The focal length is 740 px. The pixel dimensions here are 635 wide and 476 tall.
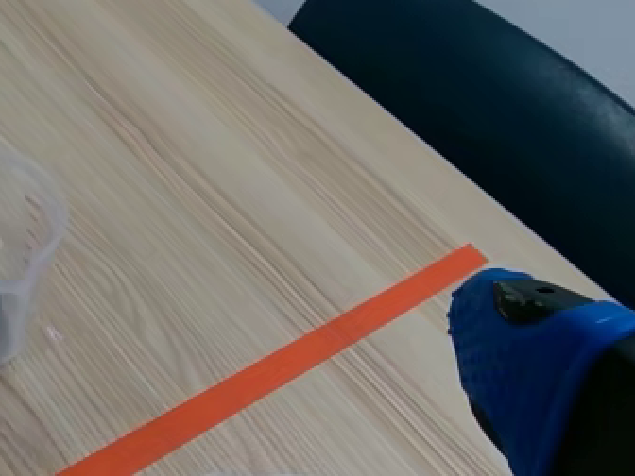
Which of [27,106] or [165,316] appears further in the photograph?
[27,106]

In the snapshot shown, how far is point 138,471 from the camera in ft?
1.141

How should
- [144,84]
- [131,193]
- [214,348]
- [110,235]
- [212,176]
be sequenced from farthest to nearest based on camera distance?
[144,84] → [212,176] → [131,193] → [110,235] → [214,348]

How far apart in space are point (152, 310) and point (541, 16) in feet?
2.725

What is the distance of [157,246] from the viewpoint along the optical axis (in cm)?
45.6

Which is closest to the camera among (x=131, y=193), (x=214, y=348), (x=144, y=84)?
(x=214, y=348)

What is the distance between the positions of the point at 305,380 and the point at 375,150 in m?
0.239

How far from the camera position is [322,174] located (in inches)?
21.96

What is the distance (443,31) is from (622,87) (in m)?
0.623

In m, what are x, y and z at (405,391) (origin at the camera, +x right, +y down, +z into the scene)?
(0.050, 0.091, 0.440)

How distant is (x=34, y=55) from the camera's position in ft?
1.802

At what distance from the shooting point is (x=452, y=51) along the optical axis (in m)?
0.655

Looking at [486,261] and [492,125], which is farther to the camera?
[492,125]

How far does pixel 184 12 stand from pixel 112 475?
44.6 cm

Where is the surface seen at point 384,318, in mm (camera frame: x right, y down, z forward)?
(41, 51, 476)

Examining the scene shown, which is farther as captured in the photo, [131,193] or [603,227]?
[603,227]

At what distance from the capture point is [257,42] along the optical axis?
65.8 centimetres

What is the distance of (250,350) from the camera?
0.424m

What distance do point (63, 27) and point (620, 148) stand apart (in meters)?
0.446

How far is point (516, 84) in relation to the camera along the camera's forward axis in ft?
2.088

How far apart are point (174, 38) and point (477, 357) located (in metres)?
0.564

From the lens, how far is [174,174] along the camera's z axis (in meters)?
0.507

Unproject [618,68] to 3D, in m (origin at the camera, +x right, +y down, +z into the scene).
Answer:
(0.434, -0.245, 1.152)
